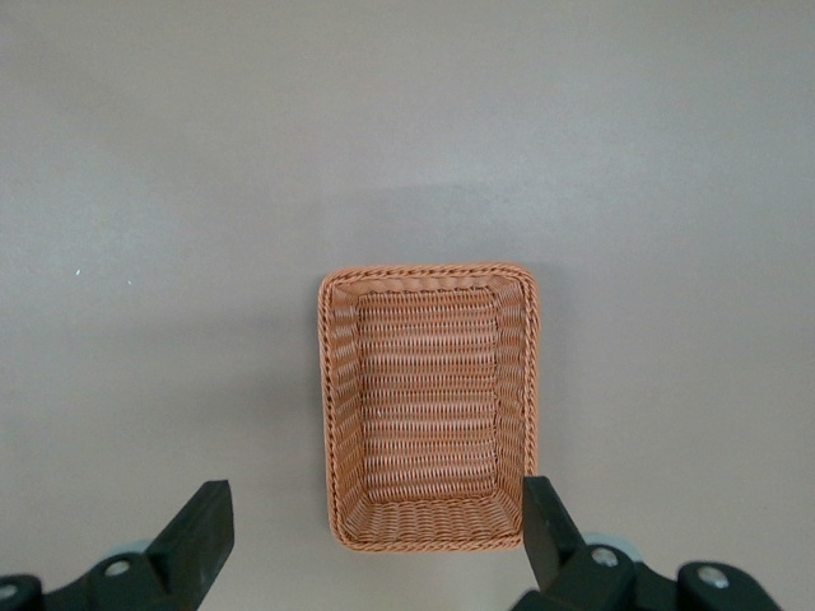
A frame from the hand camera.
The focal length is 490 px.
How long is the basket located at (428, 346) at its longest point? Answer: 33.5 cm.
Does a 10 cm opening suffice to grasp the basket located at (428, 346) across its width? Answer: No.
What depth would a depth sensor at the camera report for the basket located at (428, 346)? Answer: 60.0 cm.
